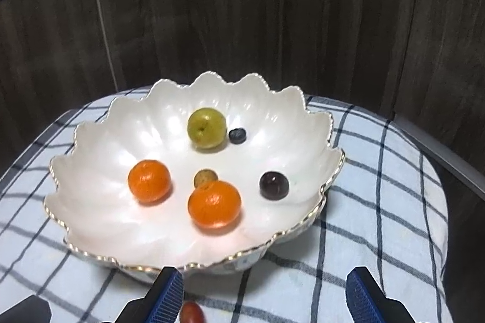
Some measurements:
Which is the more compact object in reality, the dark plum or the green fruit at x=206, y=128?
dark plum

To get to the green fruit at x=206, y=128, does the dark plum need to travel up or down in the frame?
up

